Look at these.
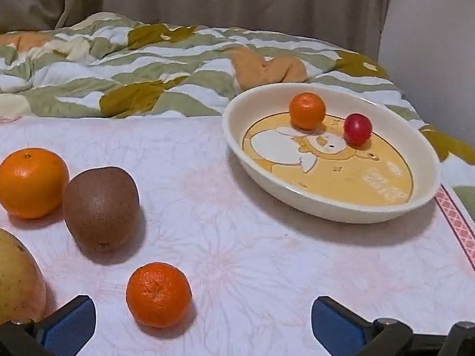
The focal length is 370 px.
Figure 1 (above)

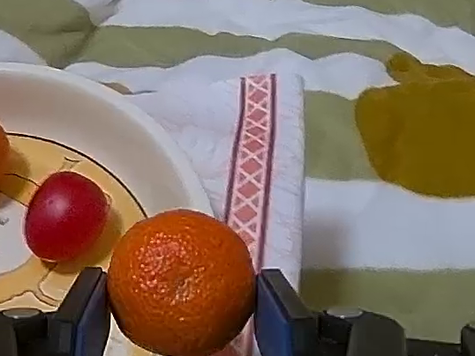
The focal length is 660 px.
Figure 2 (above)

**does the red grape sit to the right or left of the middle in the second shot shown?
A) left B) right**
A)

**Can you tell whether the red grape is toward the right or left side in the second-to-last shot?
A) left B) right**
B)

